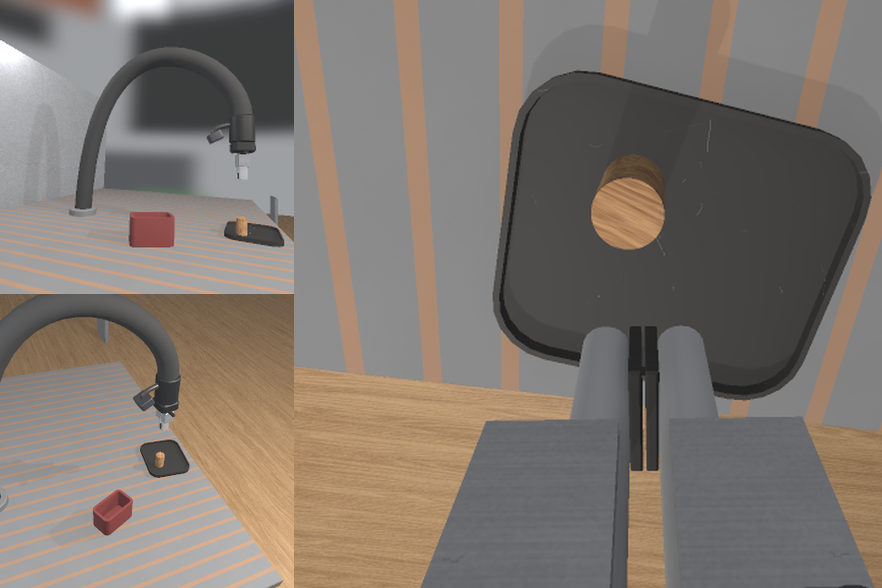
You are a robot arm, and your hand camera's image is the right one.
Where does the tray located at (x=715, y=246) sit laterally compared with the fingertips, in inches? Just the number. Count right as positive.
1.3
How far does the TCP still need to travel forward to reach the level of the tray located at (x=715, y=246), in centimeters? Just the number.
14.2
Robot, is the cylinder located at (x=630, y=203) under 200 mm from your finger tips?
Yes
